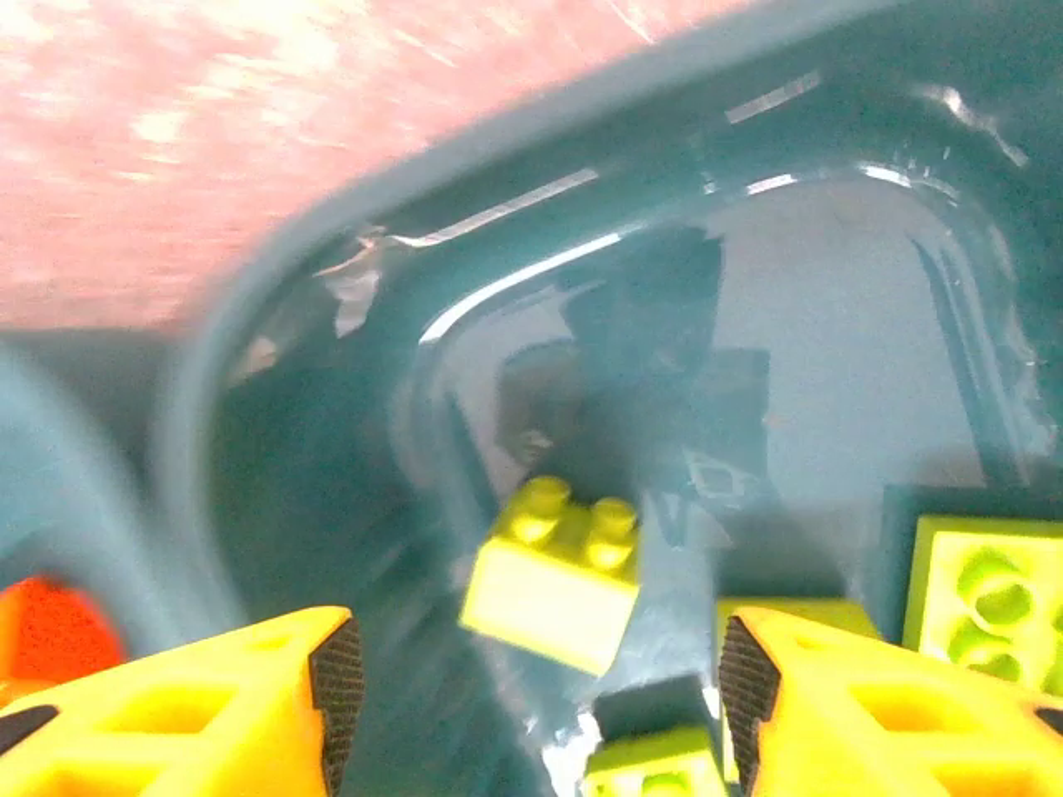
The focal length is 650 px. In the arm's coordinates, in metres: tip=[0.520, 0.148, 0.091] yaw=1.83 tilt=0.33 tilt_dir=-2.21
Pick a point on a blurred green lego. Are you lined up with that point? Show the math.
Blurred green lego: pixel (558, 572)
Going straight down, the gripper lands at: (588, 510)
Error right in the picture ≈ -0.004 m
Error up in the picture ≈ -0.006 m
Picture right, in the arm's axes = (cos(yaw), sin(yaw)) = (cos(1.83), sin(1.83)) = (-0.256, 0.967)
Picture up, in the arm's axes = (-sin(yaw), cos(yaw)) = (-0.967, -0.256)
Move = error right · picture right + error up · picture up = -0.004 · (-0.256, 0.967) + (-0.006) · (-0.967, -0.256) = (0.007, -0.002) m
Target = tip + move = (0.520, 0.148) + (0.007, -0.002) = (0.527, 0.146) m
Distance to move = √(0.007² + (-0.002)²) = 0.007 m
Lined up (within 0.02 m)? 0.007 < 0.02, so yes
